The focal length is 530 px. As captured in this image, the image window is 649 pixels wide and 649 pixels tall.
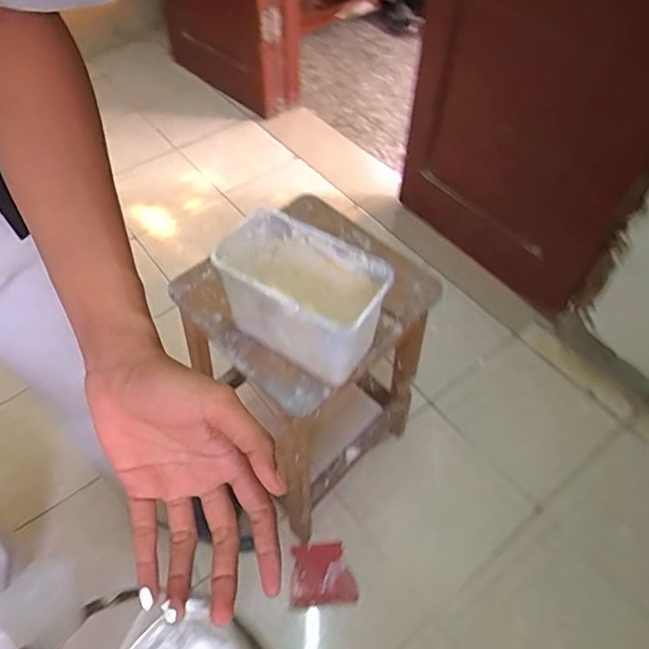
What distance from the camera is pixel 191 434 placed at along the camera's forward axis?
328mm

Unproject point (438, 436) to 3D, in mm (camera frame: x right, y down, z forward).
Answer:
(257, 252, 1235)

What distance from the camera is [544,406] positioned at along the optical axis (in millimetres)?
1277

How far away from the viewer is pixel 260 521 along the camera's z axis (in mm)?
348

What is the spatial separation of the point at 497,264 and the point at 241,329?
3.253 feet

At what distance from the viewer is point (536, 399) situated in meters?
1.285

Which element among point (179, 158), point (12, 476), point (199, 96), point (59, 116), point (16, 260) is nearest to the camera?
point (59, 116)

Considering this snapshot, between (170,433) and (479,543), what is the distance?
947mm

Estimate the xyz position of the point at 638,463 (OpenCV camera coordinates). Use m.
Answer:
(0.668, 0.294, 1.182)

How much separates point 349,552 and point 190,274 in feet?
2.147

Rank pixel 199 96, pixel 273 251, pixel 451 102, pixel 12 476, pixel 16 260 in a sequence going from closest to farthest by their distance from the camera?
pixel 16 260 → pixel 273 251 → pixel 12 476 → pixel 451 102 → pixel 199 96

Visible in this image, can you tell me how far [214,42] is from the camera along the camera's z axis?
6.167 feet

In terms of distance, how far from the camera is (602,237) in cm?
119.1

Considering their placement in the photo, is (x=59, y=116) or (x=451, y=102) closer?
(x=59, y=116)

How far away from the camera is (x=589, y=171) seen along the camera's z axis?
1156 millimetres

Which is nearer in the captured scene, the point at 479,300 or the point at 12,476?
the point at 12,476

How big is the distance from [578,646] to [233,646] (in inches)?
29.92

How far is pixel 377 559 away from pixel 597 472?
50.6cm

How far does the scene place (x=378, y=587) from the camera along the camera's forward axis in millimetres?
1058

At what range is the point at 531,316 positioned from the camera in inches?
56.82

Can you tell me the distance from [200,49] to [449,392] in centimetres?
161.0

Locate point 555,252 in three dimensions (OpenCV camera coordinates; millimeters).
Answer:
(560, -178, 1308)

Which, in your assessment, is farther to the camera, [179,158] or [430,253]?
[179,158]
